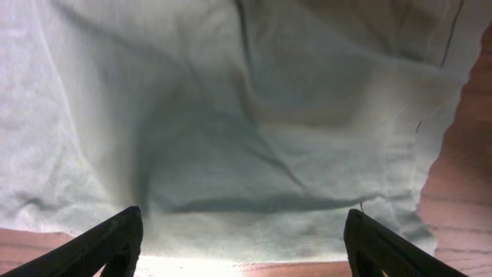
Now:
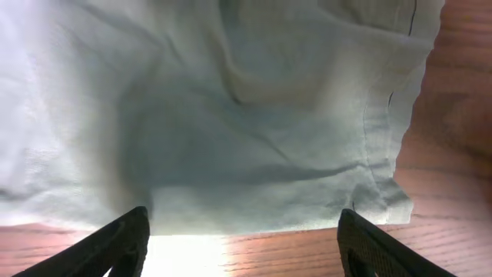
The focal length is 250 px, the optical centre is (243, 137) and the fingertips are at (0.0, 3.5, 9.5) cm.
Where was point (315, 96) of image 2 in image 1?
[336, 125]
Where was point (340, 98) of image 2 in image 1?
[363, 127]
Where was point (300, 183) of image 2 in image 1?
[315, 213]
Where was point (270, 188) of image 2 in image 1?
[283, 217]
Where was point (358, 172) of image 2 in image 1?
[377, 204]
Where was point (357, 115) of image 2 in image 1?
[380, 145]
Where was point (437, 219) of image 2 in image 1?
[475, 254]
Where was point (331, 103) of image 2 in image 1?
[354, 131]
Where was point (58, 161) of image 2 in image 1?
[85, 178]
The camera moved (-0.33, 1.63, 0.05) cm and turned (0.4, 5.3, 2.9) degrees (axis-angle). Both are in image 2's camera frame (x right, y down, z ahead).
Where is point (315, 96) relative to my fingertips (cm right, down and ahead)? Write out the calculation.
Same point in image 1: (336, 125)
Lens distortion: small
With the camera's turn undone = (336, 125) rotated by (-0.4, -5.3, -2.9) degrees = (310, 123)
Disparity in y = 123 - 96 = 27 px
Pixels from centre = 123 - 137 = -14 px
Depth = (focal length * move down - pixels from centre * move ahead) / disparity = (250 * 1.63 - (-14) * 0.05) / 27 = (407.5 - (-0.7)) / 27 = 408.2 / 27 = 15.1 cm
Right of the camera = (x - centre x) * depth / focal length = (315 - 243) * 15.1 / 250 = 4.3 cm
Down from the camera = (y - centre y) * depth / focal length = (96 - 137) * 15.1 / 250 = -2.5 cm
Offset = (right, down, depth) - fingertips = (4.3, -2.5, 15.1) - (0.0, 3.5, 9.5) = (4.3, -6.0, 5.6) cm
Would the fingertips close on that exact spot? no
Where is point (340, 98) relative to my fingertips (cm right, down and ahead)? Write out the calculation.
Same point in image 1: (363, 127)
Lens distortion: small
With the camera's turn undone = (363, 127) rotated by (-0.4, -5.3, -2.9) degrees = (335, 124)
Disparity in y = 124 - 98 = 26 px
Pixels from centre = 124 - 137 = -13 px
Depth = (focal length * move down - pixels from centre * move ahead) / disparity = (250 * 1.63 - (-13) * 0.05) / 26 = (407.5 - (-0.65)) / 26 = 408.15 / 26 = 15.7 cm
Right of the camera = (x - centre x) * depth / focal length = (340 - 243) * 15.7 / 250 = 6.1 cm
Down from the camera = (y - centre y) * depth / focal length = (98 - 137) * 15.7 / 250 = -2.4 cm
Offset = (right, down, depth) - fingertips = (6.1, -2.4, 15.7) - (0.0, 3.5, 9.5) = (6.1, -5.9, 6.2) cm
Would the fingertips close on that exact spot? no
